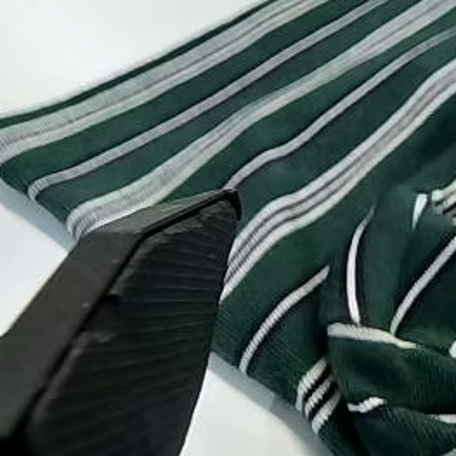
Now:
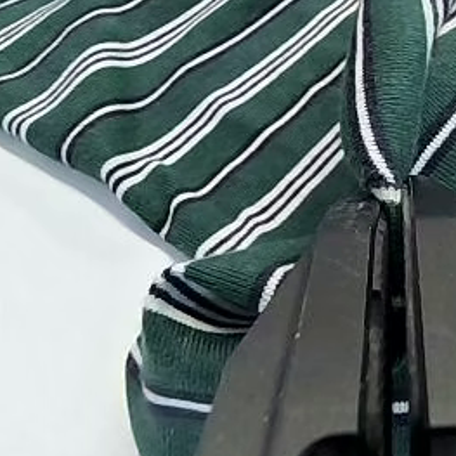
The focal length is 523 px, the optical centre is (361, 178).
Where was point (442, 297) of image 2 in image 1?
moved
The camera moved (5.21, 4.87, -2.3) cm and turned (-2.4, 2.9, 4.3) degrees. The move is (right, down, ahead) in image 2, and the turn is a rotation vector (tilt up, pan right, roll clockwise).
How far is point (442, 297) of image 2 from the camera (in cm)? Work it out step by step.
In image 1: it moved, so can't triangulate
Estimated depth: about 6.6 cm
